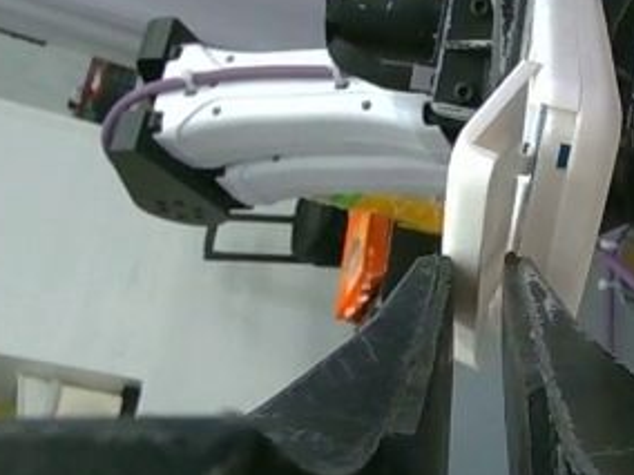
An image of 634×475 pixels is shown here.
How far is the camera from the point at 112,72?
3.241 metres

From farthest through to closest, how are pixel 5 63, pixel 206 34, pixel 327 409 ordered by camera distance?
pixel 5 63 → pixel 206 34 → pixel 327 409

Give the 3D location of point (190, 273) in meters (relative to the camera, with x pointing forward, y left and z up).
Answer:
(2.783, 0.366, -0.102)

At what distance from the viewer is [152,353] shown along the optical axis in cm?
260.6

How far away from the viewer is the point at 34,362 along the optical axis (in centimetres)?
250.3

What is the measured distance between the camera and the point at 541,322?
0.109 m

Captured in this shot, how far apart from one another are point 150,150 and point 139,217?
93.19 inches

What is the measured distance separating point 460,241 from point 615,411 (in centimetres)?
7.2

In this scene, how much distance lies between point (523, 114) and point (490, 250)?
24mm

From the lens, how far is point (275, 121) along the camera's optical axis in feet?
1.625

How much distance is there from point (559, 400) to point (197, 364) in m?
2.580

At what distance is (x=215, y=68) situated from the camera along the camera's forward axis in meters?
0.517

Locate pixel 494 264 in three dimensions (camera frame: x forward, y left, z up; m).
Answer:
(0.152, -0.031, -0.005)

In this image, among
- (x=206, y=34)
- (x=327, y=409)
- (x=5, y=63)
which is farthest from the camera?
(x=5, y=63)

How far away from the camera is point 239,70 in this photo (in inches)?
19.98

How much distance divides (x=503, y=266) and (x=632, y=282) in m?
0.467

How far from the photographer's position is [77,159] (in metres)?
2.932

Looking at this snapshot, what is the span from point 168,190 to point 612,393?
49.5 centimetres

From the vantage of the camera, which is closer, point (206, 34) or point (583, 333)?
point (583, 333)

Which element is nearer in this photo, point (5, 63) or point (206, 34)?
point (206, 34)

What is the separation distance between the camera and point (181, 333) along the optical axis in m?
2.662

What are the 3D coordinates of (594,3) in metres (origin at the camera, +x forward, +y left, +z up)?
(0.186, -0.062, 0.052)
